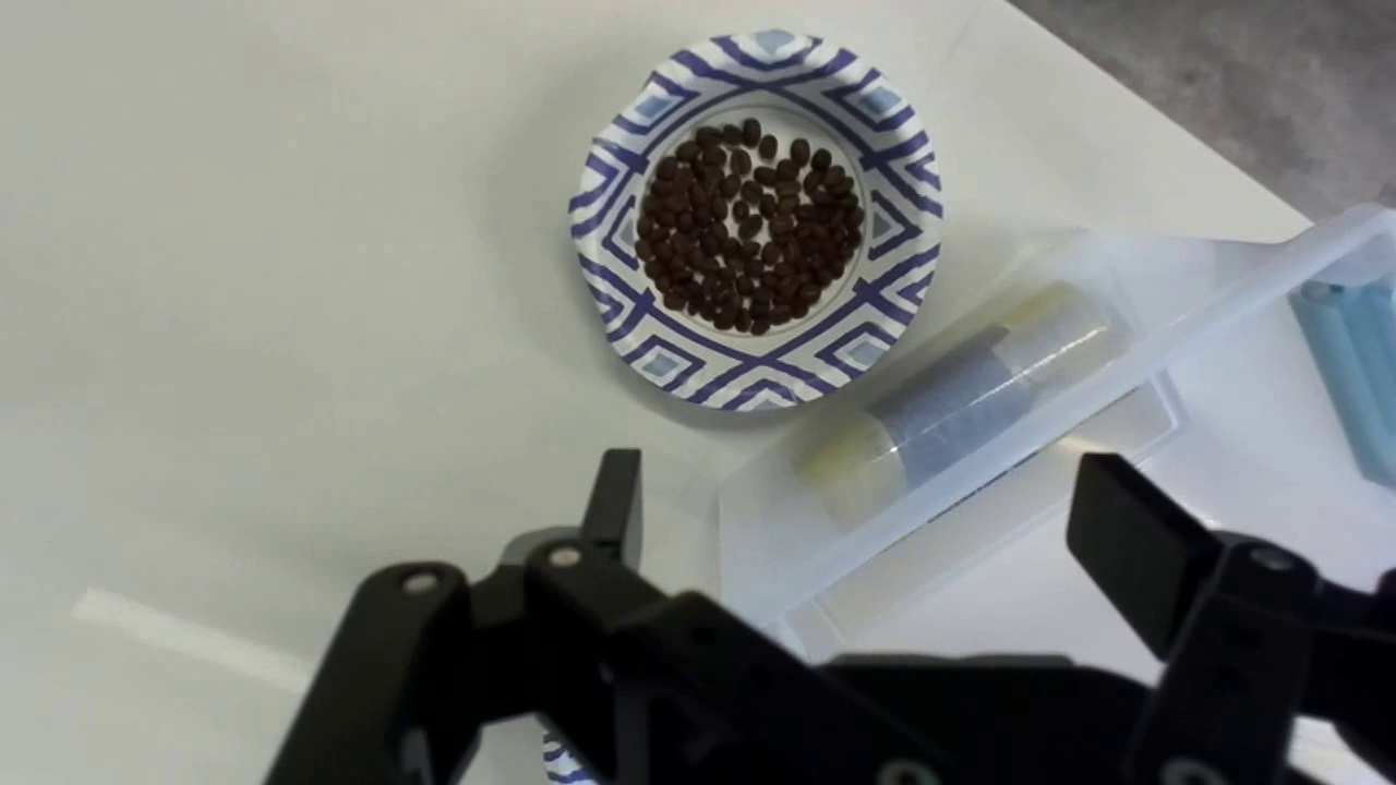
**Would you say the patterned plate is wider than 9.9 inches? Reply YES or NO.**
NO

**Compute the depth of the patterned plate in camera coordinates. Measure in inches.**
12.2 inches

